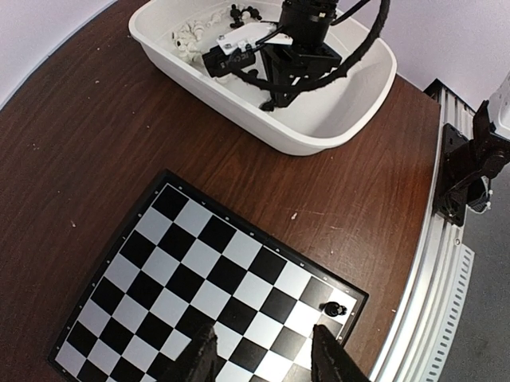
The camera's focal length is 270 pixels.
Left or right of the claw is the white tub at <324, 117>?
Right
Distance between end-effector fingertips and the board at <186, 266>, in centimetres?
19.2 centimetres
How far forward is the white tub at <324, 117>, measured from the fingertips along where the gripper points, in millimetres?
324 millimetres
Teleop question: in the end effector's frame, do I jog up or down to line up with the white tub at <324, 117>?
Up
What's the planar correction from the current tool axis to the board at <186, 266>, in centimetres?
Left: 8.1 centimetres, then down: 8.7 centimetres
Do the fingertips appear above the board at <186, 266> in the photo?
No
